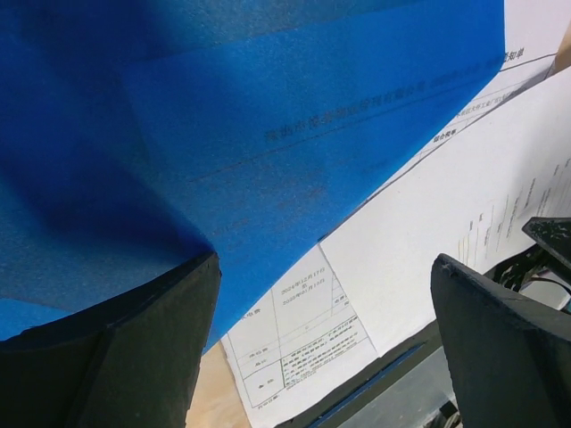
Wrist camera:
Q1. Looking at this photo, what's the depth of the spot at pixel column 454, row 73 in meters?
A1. 0.16 metres.

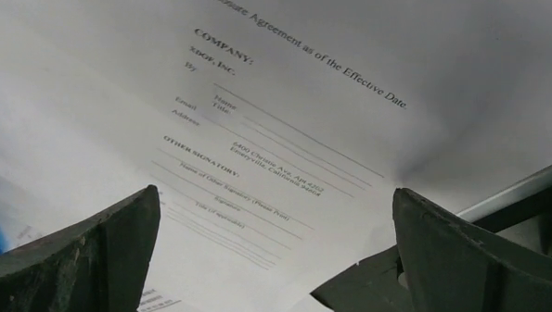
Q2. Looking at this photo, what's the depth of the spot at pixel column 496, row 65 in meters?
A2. 0.12 metres.

